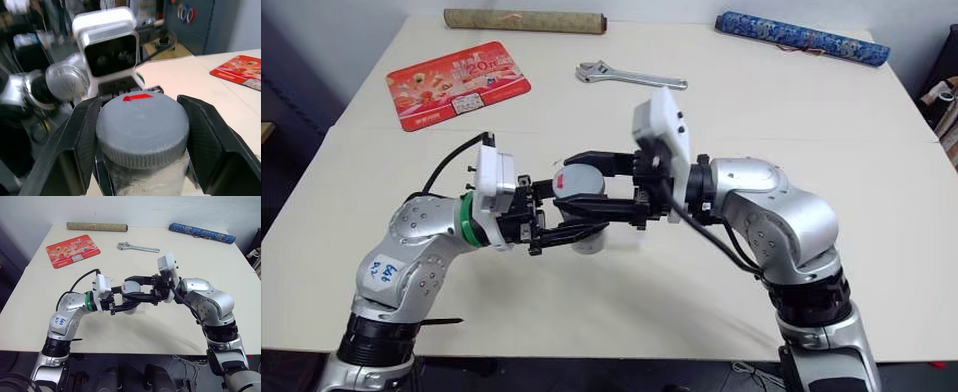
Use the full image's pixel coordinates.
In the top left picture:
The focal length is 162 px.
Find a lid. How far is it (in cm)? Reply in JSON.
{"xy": [142, 129], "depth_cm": 7.5}
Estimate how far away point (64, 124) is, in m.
0.068
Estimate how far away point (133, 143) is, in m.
0.069
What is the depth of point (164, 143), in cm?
6.8
